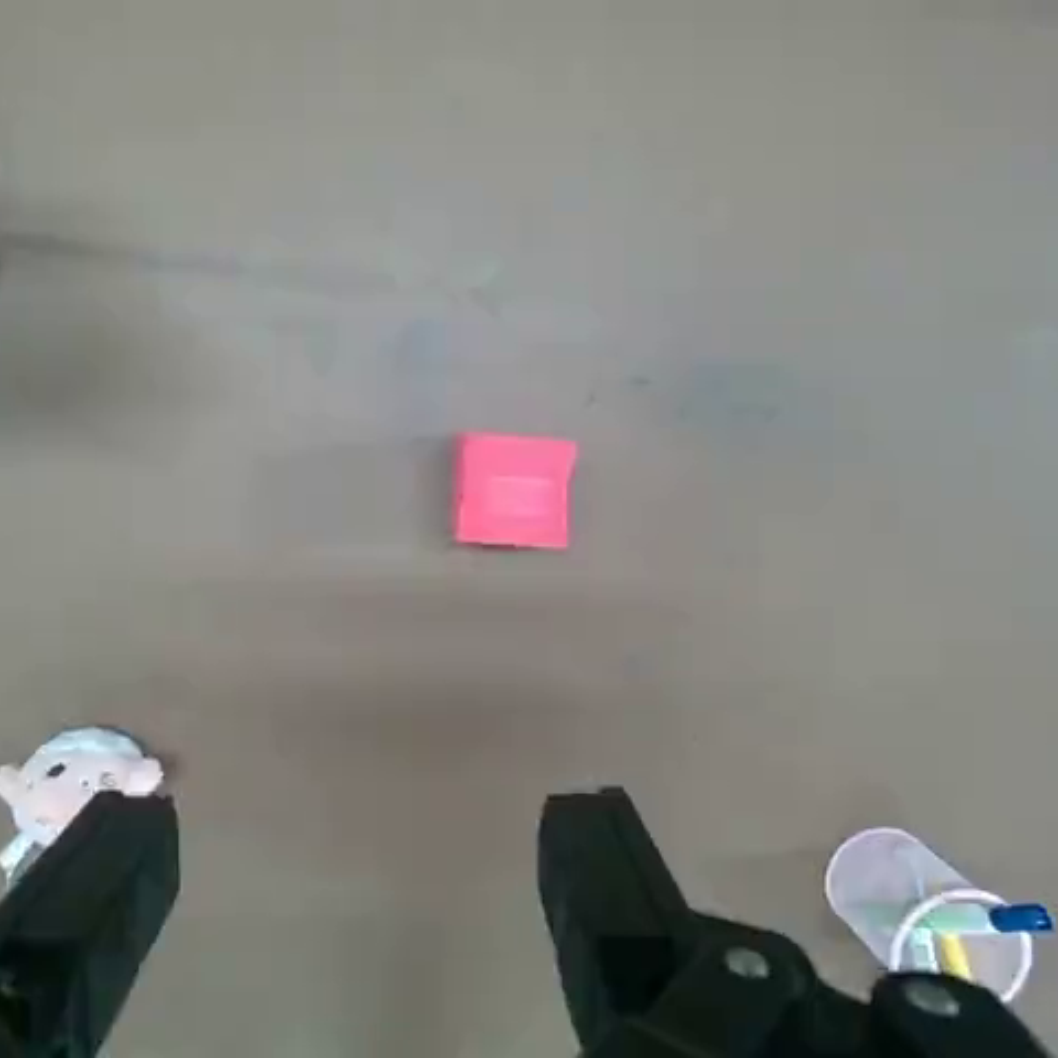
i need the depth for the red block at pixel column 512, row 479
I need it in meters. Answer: It's roughly 0.469 m from the lens.
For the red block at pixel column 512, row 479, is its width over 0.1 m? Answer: No
